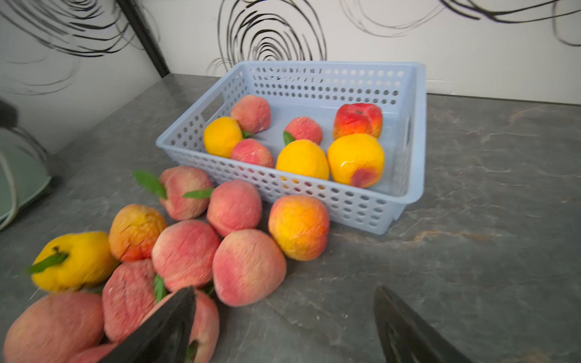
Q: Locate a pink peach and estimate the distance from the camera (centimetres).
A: (248, 267), 18.2 cm
